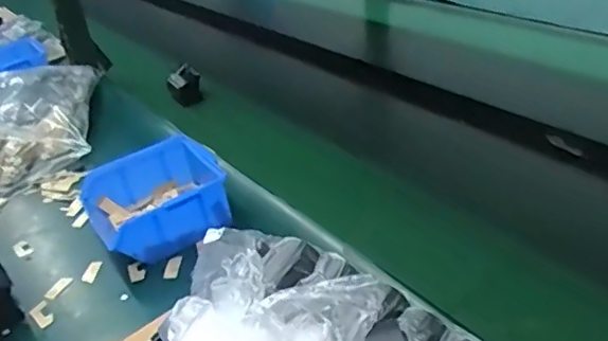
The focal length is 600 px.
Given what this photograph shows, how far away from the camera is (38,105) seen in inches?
33.05

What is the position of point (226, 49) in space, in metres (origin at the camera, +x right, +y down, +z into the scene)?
(-0.154, -0.240, 1.185)

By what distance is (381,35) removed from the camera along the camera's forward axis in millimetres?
1438

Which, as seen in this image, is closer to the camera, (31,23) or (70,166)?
(70,166)

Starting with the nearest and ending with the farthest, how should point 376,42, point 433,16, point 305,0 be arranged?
point 433,16, point 376,42, point 305,0

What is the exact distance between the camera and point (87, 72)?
0.963 m

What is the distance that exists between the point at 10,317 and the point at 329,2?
5.383ft

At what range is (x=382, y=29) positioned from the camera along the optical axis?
1417 mm

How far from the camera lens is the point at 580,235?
0.651 m

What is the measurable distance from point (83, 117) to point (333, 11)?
1.325m

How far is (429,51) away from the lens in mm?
1393

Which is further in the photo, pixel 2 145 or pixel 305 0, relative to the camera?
pixel 305 0

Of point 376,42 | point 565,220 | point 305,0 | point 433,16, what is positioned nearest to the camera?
point 565,220

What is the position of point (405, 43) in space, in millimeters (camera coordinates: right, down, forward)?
(237, -296, 1401)

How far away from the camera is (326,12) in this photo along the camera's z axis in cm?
200.6

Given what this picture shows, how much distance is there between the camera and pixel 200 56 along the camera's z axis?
1.168 meters

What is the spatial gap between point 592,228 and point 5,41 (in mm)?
1056

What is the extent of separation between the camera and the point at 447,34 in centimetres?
135.1

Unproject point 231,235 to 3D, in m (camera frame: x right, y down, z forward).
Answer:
(-0.026, 0.024, 0.217)

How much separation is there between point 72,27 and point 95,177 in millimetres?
422

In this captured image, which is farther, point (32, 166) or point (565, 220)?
point (32, 166)

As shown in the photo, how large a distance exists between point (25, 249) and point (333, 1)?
152.7 cm

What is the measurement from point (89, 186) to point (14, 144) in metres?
0.228
